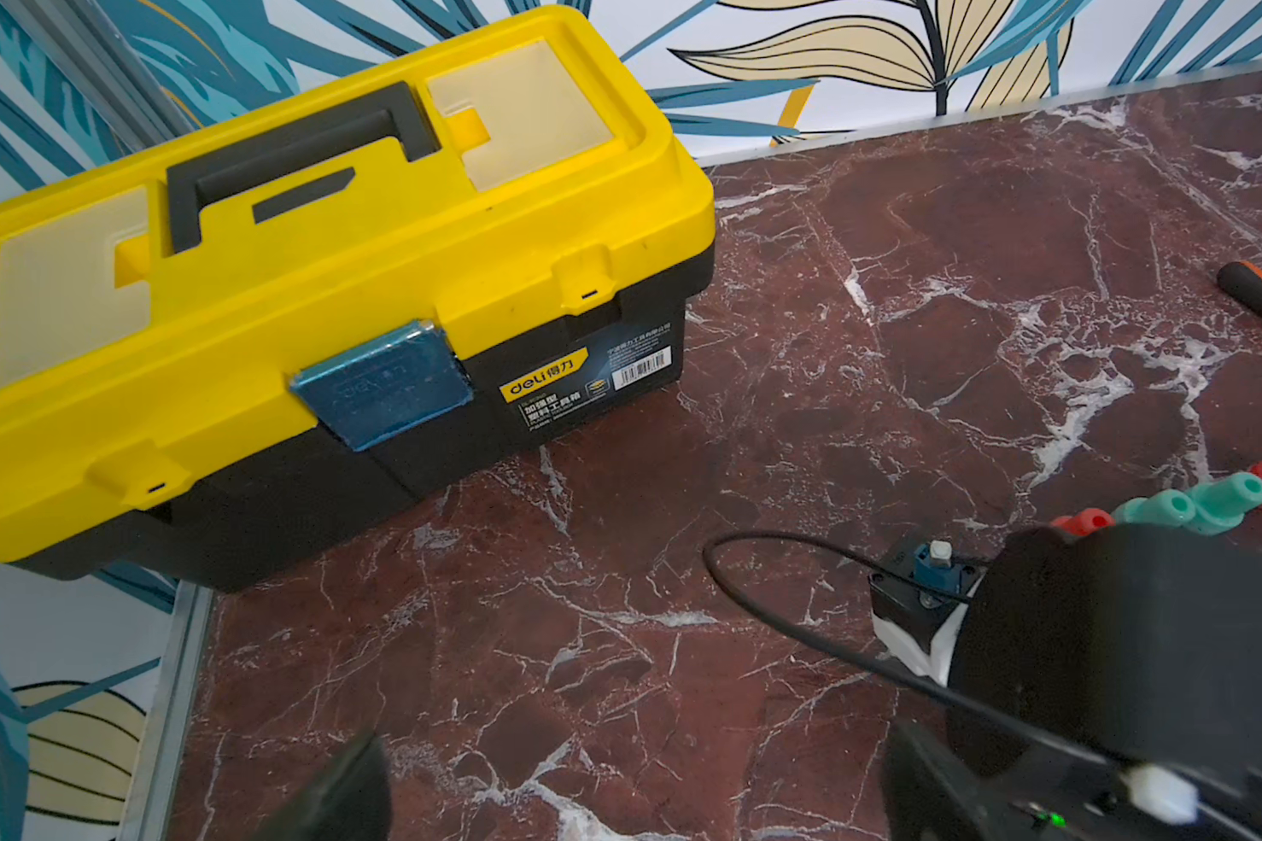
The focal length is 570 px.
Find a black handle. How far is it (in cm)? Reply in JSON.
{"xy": [378, 115], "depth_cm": 29.6}
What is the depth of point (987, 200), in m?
0.474
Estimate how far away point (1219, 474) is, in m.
0.352
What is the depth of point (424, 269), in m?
0.246
